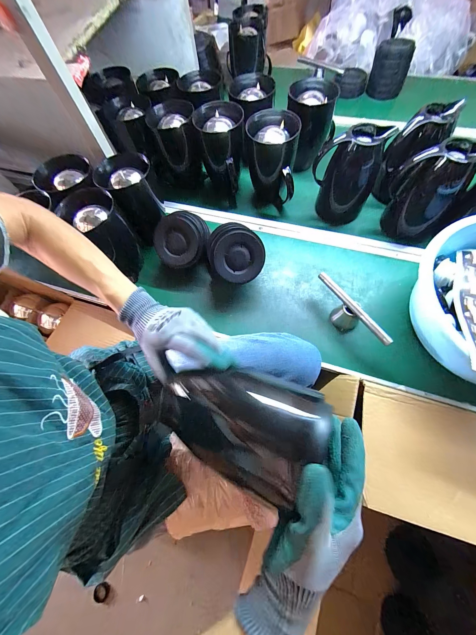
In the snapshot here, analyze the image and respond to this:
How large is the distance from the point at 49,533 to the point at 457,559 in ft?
2.900

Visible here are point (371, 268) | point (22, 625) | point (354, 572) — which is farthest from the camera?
point (354, 572)

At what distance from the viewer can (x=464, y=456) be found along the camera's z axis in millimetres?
403

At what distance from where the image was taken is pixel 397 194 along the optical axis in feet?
1.883

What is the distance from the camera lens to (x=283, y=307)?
569mm

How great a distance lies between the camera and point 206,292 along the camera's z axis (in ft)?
1.989

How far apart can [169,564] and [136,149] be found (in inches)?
61.62

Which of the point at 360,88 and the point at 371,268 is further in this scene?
the point at 360,88

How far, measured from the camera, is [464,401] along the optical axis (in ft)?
1.525

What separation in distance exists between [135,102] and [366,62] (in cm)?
134.0

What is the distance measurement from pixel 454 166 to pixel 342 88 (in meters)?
0.667

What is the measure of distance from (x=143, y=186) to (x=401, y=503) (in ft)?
2.547

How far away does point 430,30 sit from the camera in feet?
3.569

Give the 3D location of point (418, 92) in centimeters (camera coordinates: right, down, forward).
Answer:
(77.5, -96.6, 99.6)

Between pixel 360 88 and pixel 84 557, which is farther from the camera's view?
pixel 360 88

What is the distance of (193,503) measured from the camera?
1.123 ft

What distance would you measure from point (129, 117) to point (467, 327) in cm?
93.3

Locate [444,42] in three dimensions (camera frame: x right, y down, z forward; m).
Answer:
(0.948, -1.260, 1.063)

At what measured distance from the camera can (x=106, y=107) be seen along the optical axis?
653mm

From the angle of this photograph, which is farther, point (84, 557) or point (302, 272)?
point (302, 272)

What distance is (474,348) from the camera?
375 millimetres

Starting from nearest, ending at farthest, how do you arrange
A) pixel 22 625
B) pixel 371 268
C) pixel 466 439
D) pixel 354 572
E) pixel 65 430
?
pixel 22 625, pixel 65 430, pixel 466 439, pixel 371 268, pixel 354 572

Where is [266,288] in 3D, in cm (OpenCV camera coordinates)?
(7.2, -7.5, 59.6)
